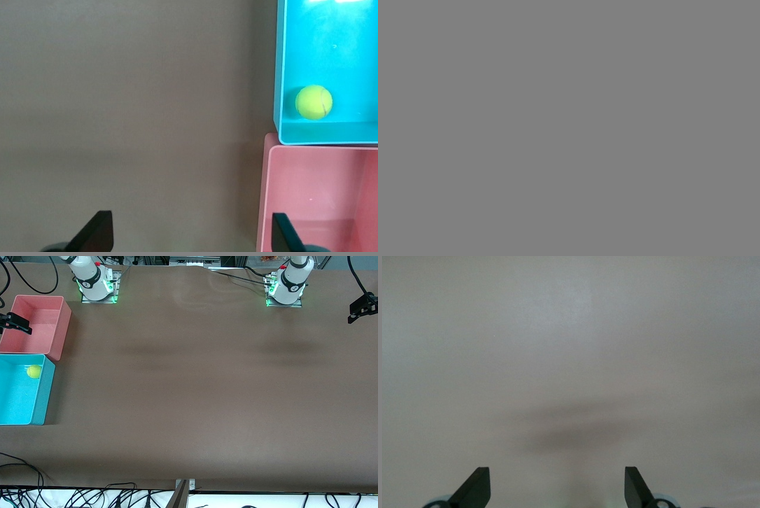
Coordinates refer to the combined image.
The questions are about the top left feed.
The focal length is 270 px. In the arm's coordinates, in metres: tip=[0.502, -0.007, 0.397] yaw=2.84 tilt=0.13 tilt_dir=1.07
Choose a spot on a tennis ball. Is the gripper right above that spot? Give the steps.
Tennis ball: pixel (314, 101)
Spot straight below the gripper: (209, 106)
Gap right in the picture: about 0.182 m
Gap up in the picture: about 0.014 m
Picture right, in the arm's axes = (cos(yaw), sin(yaw)) = (cos(2.84), sin(2.84)) = (-0.955, 0.297)
Picture up, in the arm's axes = (-sin(yaw), cos(yaw)) = (-0.297, -0.955)
Move = gap right * picture right + gap up * picture up = 0.182 * (-0.955, 0.297) + 0.014 * (-0.297, -0.955) = (-0.178, 0.041) m
New position = tip + move = (0.502, -0.007) + (-0.178, 0.041) = (0.324, 0.034) m
Length of the move = sqrt((-0.178)^2 + 0.041^2) = 0.183 m
Lined up (within 0.02 m)? 0.183 >= 0.02, so no
